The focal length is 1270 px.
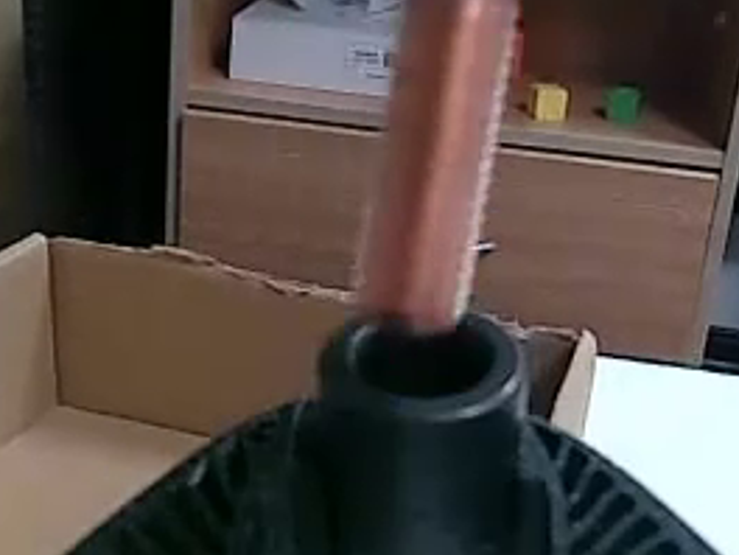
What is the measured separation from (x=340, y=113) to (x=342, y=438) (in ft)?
2.751

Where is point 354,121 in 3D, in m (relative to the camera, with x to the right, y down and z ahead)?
(-0.011, -0.116, 0.942)

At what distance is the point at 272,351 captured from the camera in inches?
12.15

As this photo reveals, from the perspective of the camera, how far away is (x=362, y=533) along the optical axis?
0.120 metres

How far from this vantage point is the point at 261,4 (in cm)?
103.4

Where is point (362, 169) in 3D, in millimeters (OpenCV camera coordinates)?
(-5, -81, 948)

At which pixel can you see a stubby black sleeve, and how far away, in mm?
(412,553), 120 mm

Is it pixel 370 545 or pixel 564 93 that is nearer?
pixel 370 545

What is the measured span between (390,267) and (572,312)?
863mm

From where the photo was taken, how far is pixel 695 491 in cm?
32.2

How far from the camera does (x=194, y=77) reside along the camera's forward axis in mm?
958

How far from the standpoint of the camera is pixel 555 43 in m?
1.136

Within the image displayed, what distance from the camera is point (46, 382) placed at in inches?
12.98

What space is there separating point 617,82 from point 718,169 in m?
0.222

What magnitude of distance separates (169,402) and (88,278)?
0.037 m

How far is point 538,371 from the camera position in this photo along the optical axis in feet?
0.959

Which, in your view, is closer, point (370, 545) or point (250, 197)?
point (370, 545)
